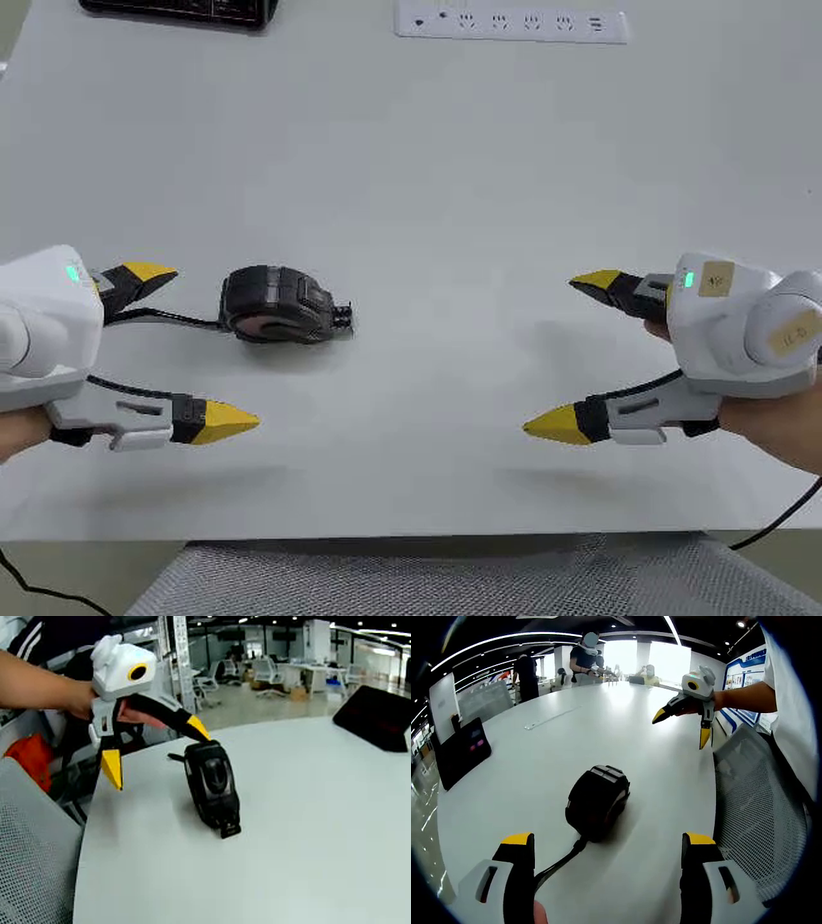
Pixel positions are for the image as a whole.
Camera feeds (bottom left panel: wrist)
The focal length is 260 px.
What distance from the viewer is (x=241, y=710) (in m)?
3.689

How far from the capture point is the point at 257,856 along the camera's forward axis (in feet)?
0.776

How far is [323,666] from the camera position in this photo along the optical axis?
4342mm

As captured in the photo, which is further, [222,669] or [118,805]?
[222,669]

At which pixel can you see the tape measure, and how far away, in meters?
(214, 785), 0.270 meters

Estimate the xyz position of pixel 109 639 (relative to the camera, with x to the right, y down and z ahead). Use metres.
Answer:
(-0.129, -0.176, 0.289)

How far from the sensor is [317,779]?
358 mm

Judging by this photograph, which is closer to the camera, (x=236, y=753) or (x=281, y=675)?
(x=236, y=753)

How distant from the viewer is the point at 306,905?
6.94 inches

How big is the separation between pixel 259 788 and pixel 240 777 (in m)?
0.046

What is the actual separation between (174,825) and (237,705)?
3.875 m

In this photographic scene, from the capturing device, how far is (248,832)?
0.895 ft

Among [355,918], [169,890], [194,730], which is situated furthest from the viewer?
[194,730]

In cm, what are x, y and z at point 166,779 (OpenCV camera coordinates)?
(-6.5, 1.4, 42.7)

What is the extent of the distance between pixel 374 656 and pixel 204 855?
618.9 cm

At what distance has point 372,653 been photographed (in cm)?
446.3

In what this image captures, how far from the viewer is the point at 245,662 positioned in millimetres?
5036

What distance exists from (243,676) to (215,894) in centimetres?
530.3
